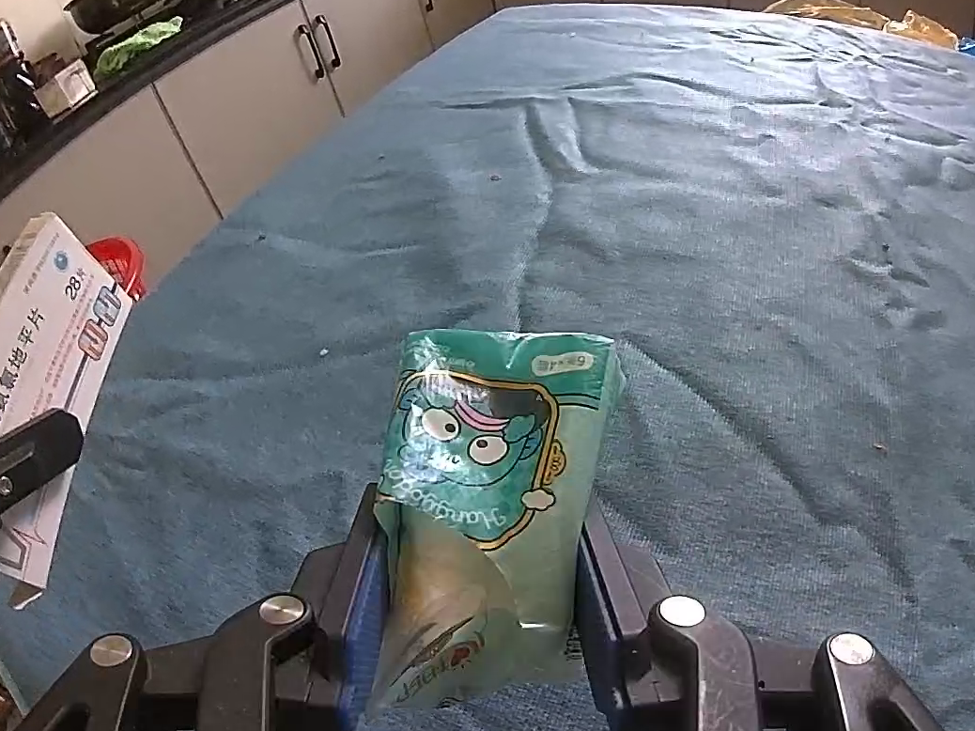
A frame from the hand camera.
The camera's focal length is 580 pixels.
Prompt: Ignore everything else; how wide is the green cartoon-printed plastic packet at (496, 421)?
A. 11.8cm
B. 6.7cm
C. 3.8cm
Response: C. 3.8cm

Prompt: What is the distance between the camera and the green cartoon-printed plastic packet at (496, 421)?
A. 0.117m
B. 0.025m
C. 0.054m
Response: A. 0.117m

